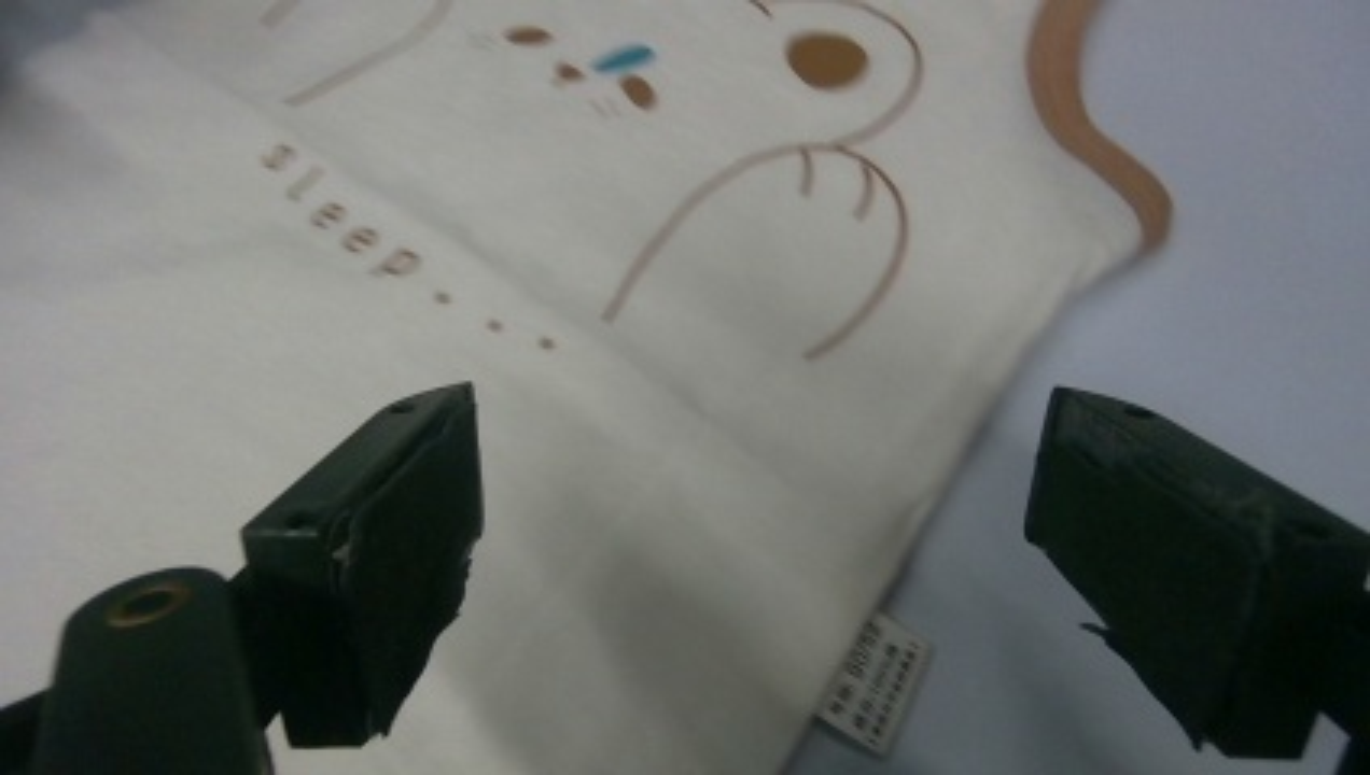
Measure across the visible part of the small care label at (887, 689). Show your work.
True size: about 1.2 cm
Endpoints: (842, 666), (914, 703)
Size in pixels = sqrt((914 - 842)^2 + (703 - 666)^2) = 81 px
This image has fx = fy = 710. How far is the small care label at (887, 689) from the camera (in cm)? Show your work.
Distance = focal length * true size / size in pixels = 710 * 1.2 / 81 = 10.5 cm
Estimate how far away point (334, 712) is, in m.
0.07
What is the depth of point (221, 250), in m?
0.17
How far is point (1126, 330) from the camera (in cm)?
13.7
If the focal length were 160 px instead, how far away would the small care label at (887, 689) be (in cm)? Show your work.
Distance = focal length * true size / size in pixels = 160 * 1.2 / 81 = 2.4 cm
